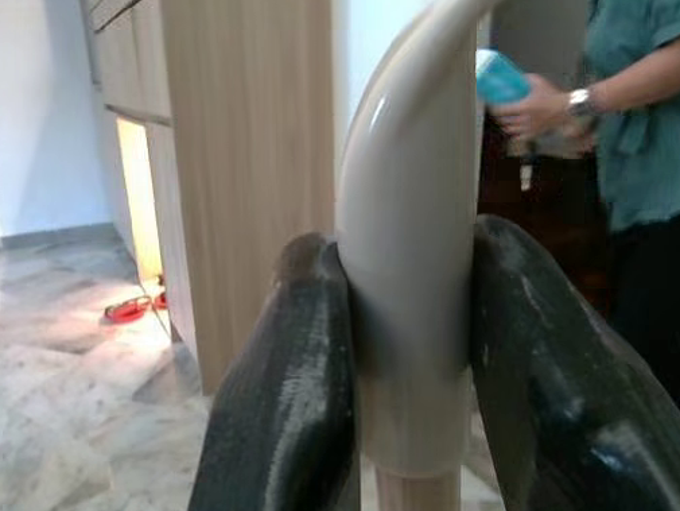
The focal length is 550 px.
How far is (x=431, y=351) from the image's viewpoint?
0.275 ft

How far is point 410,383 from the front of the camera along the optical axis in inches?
3.42

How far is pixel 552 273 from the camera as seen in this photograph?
0.075 metres

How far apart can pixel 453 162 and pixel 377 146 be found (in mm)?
10

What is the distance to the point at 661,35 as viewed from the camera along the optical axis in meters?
0.927

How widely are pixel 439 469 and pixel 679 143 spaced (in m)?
1.110

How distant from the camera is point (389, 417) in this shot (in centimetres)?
9.2

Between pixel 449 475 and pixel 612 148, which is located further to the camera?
pixel 612 148

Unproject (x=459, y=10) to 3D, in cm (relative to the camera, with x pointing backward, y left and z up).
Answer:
(-6.4, -1.4, 2.9)

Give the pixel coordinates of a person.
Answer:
[671,134]

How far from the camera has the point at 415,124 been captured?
0.069 meters

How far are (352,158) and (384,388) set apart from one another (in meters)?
0.038

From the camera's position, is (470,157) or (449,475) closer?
(470,157)

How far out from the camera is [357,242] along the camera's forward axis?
0.078 meters

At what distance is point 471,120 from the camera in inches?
2.88

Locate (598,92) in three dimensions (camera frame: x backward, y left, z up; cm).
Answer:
(-95.8, -45.9, 29.0)

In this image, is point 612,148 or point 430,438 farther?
point 612,148
